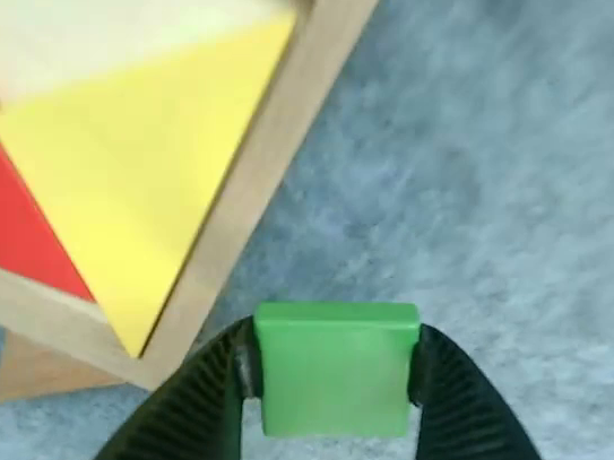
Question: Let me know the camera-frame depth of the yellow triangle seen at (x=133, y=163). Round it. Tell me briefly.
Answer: Its depth is about 11cm.

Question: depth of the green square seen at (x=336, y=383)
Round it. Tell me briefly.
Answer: About 12cm from the camera.

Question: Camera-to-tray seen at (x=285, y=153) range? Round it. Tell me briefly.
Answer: The tray seen at (x=285, y=153) sits about 11cm away.

